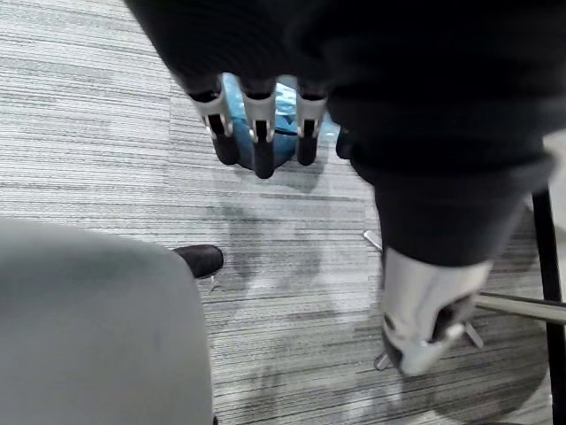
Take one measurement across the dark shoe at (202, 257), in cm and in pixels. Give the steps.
Real span ~ 7.2 cm
Edge pixels: (193, 245), (215, 273)
Span in the image = sqrt((215 - 193)**2 + (273 - 245)**2) = 36 px
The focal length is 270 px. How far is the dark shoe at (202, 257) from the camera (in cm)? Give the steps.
Distance from the camera = focal length * real span / span in the image = 270 * 7.2 / 36 = 54.0 cm
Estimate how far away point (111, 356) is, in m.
0.10
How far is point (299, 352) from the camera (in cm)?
60.4
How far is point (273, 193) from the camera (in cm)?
62.6
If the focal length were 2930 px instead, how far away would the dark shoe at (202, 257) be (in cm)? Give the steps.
Distance from the camera = focal length * real span / span in the image = 2930 * 7.2 / 36 = 586.0 cm
